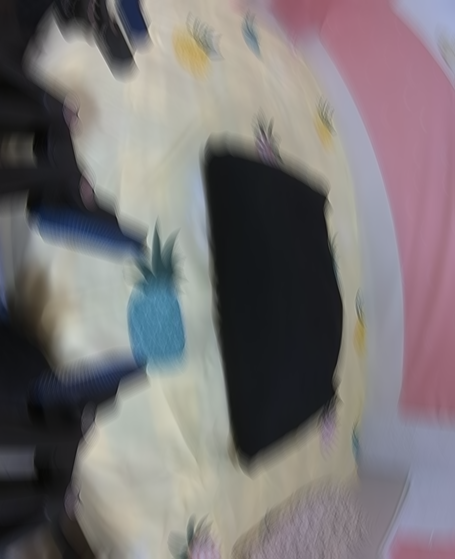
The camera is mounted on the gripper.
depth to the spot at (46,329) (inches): 8.6
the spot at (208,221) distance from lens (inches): 15.6
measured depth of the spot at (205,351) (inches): 14.6
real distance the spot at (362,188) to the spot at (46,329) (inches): 39.1
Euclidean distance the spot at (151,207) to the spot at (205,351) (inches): 8.2
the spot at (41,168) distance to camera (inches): 2.1
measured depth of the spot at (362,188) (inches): 33.6
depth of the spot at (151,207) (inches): 12.6
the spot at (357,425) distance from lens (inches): 34.4
